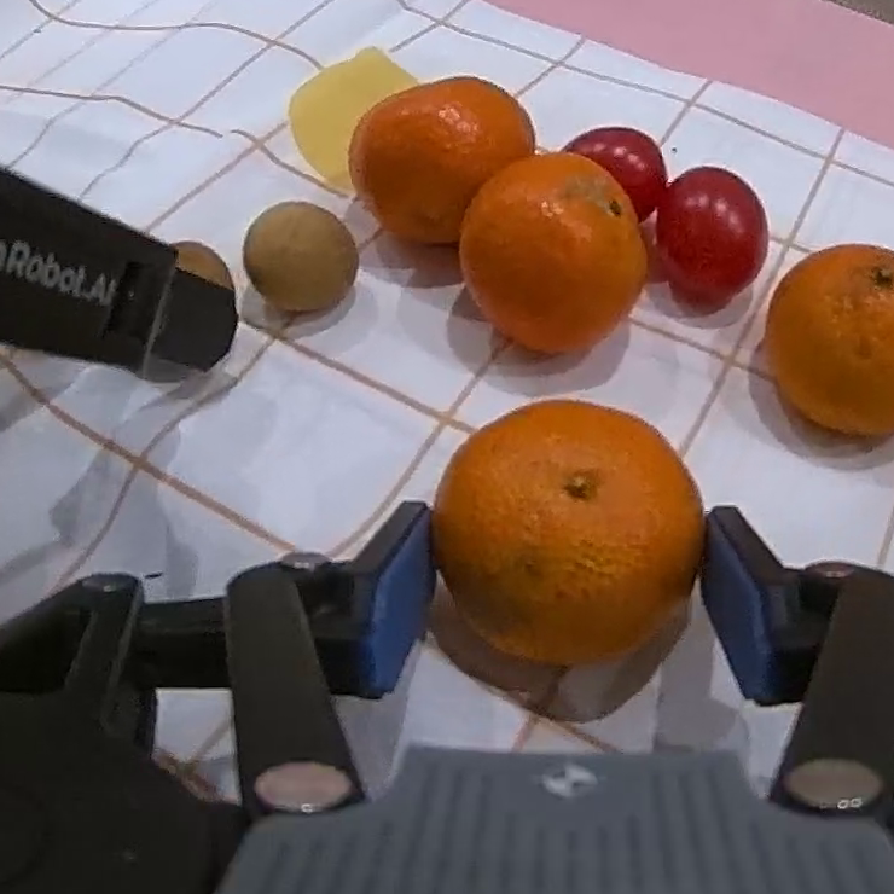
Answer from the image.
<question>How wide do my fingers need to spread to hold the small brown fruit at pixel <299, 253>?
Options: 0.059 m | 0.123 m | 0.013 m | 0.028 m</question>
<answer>0.028 m</answer>
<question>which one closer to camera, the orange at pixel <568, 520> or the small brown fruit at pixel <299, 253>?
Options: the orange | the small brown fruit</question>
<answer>the orange</answer>
